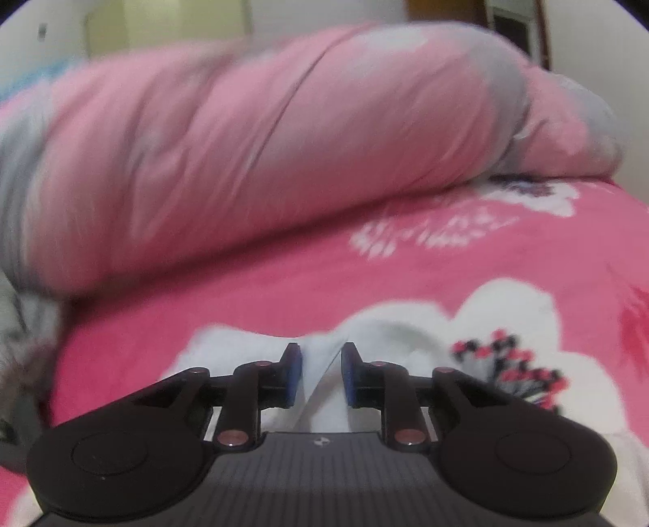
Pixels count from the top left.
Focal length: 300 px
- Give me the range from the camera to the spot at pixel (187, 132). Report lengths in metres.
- 0.208 m
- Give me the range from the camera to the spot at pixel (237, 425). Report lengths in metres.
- 0.064 m
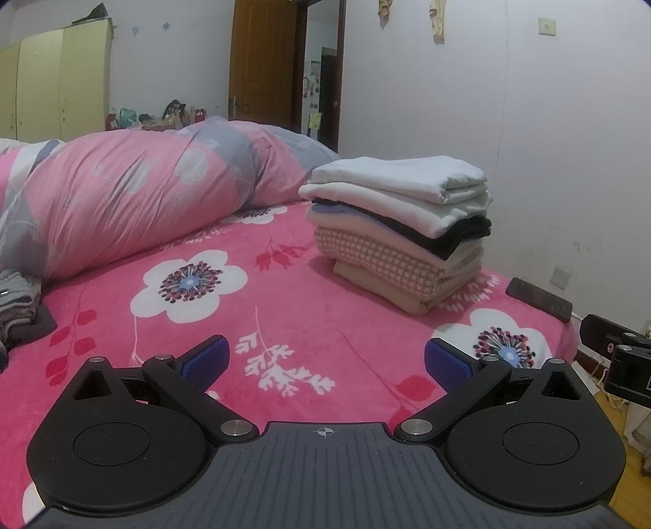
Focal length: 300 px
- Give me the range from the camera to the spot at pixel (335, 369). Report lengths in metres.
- 0.388 m
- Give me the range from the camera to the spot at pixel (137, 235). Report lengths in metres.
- 0.604 m
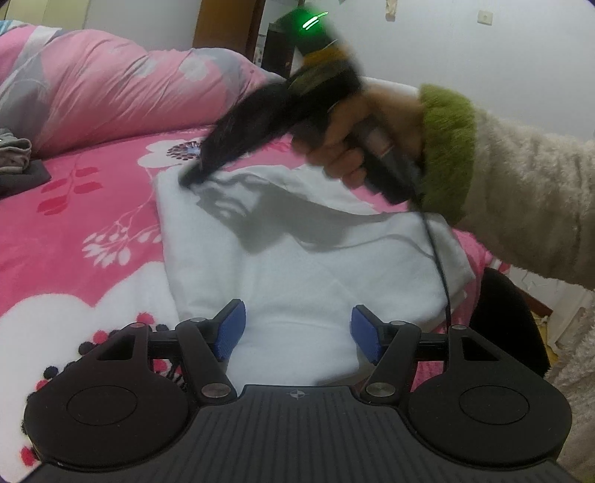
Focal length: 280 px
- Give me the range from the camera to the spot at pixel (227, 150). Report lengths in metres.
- 0.209 m
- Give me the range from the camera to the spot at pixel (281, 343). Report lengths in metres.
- 0.139 m
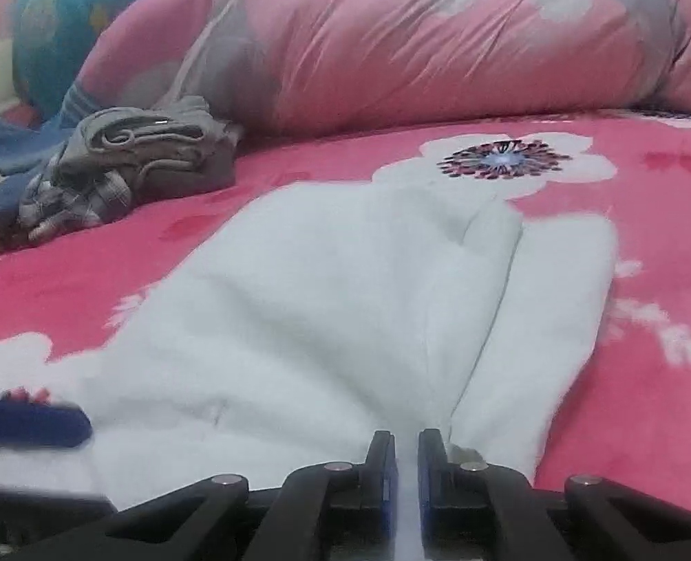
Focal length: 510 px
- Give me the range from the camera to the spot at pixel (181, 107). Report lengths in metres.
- 0.675 m
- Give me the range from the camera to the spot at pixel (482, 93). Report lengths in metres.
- 0.646 m
